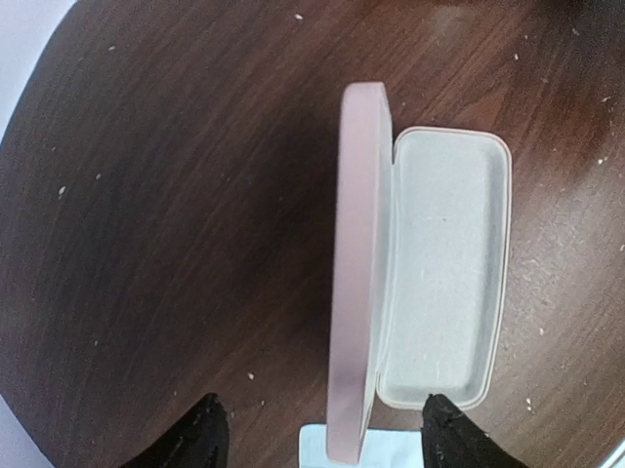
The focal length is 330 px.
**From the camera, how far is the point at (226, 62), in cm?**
about 20 centimeters

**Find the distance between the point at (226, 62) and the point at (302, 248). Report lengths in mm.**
about 143 millimeters

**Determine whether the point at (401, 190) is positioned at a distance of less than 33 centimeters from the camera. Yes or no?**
yes

